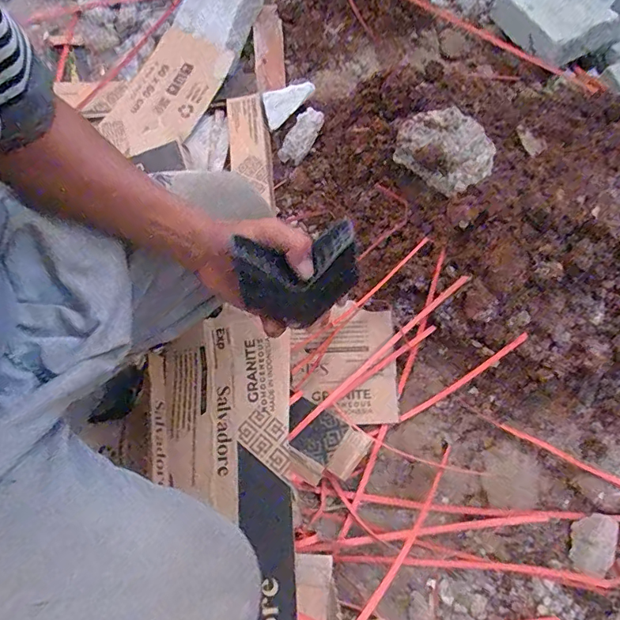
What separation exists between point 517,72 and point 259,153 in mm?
610

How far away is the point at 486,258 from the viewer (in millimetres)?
660

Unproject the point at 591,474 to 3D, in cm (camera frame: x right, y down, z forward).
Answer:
(39.6, 23.1, 61.5)

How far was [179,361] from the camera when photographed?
0.655 metres

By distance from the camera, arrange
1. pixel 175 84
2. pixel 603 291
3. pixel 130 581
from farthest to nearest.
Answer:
pixel 175 84, pixel 603 291, pixel 130 581

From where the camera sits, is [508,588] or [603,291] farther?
[603,291]

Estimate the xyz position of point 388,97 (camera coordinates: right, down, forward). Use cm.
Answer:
(13.1, -35.1, 73.2)

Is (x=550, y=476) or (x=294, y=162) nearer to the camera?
(x=550, y=476)

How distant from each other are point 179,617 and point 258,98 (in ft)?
2.923

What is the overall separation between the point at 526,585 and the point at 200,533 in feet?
1.651

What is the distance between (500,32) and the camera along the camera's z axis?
3.480 feet

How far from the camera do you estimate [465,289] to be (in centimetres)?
66.4

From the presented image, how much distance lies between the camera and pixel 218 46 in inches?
38.72

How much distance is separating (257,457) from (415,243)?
15.64 inches

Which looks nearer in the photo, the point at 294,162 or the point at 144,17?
the point at 294,162

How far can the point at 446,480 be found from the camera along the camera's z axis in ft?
2.043

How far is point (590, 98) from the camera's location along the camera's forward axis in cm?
91.8

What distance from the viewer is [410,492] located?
625 mm

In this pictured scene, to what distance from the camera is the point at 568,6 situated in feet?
3.510

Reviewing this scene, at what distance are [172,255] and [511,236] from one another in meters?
0.487

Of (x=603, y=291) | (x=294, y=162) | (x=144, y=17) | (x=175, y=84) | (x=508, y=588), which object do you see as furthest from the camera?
(x=144, y=17)

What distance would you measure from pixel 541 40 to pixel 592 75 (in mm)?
141

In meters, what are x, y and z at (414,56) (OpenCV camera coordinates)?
(0.246, -0.592, 1.031)
